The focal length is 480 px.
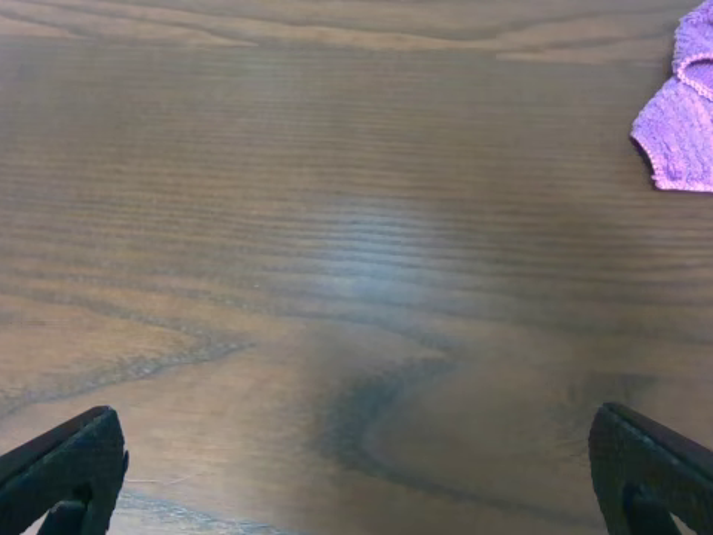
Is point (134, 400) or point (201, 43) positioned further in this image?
point (201, 43)

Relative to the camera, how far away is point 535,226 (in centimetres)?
21.9

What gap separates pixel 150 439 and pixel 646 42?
0.327 m

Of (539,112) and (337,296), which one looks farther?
(539,112)

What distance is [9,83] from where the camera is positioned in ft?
0.859

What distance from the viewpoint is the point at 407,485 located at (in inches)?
6.66

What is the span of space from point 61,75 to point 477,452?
287mm

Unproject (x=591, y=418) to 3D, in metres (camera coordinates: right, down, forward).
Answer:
(0.087, 0.056, 0.180)

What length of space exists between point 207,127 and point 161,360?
0.124 meters

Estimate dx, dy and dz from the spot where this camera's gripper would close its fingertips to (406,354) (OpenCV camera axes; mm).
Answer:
(21, 0, 96)

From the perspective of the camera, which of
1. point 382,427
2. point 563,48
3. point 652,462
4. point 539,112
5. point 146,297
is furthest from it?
point 563,48

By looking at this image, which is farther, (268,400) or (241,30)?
(241,30)

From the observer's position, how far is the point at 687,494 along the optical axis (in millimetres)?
66

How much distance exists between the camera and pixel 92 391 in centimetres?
18.3

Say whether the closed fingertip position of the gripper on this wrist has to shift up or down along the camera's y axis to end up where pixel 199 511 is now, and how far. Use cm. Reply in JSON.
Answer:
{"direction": "down", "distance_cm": 5.0}

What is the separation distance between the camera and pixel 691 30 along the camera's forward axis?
264 millimetres

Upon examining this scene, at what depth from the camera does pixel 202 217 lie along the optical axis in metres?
0.221

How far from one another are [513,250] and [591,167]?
6.6 cm

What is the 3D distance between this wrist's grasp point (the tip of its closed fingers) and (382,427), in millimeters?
88

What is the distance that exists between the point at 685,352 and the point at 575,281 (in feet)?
0.159

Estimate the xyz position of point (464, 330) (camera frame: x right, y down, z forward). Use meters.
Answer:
(0.043, 0.026, 0.196)

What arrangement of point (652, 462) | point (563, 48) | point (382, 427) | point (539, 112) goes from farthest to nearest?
1. point (563, 48)
2. point (539, 112)
3. point (382, 427)
4. point (652, 462)

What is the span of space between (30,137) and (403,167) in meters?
0.192

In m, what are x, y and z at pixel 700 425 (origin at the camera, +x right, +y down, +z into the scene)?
(0.127, 0.058, 0.179)

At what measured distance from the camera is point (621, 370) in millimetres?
188

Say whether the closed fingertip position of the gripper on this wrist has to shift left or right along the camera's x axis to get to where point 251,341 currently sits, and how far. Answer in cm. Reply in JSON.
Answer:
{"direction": "left", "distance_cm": 4.0}

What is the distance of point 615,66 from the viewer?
10.57 inches
